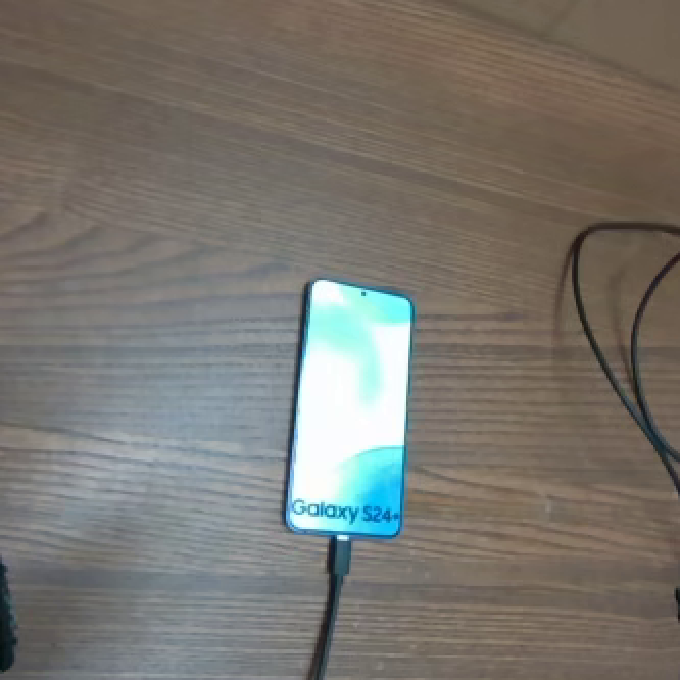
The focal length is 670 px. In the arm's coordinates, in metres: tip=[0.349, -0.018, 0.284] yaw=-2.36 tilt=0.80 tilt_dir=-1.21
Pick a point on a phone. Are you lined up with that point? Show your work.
Phone: at (352, 397)
Going straight down, the gripper lands at: (113, 528)
Gap right in the picture: about 0.138 m
Gap up in the picture: about 0.080 m
Picture right, in the arm's axes = (cos(yaw), sin(yaw)) = (cos(-2.36), sin(-2.36)) = (-0.710, -0.704)
Picture up, in the arm's axes = (-sin(yaw), cos(yaw)) = (0.704, -0.710)
Move = gap right * picture right + gap up * picture up = 0.138 * (-0.710, -0.704) + 0.080 * (0.704, -0.710) = (-0.042, -0.154) m
Goal = tip + move = (0.349, -0.018) + (-0.042, -0.154) = (0.307, -0.172) m
Length of the move = sqrt((-0.042)^2 + (-0.154)^2) = 0.160 m
Lined up (within 0.02 m)? 0.160 >= 0.02, so no
